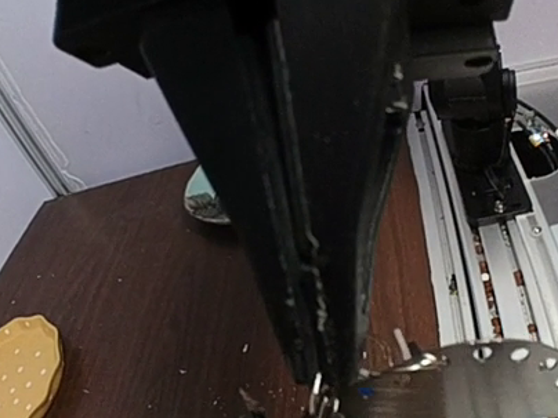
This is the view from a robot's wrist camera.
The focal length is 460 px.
As the crow flies, the surface at (250, 242) to the surface at (348, 48) is 37 mm.
Seen from the camera, the surface at (348, 48) lies at a depth of 68 mm.
The distance from the surface at (126, 395) to the surface at (504, 155) is 475 mm.
The surface at (86, 90) is more remote from the camera than the surface at (79, 302) by 179 mm.
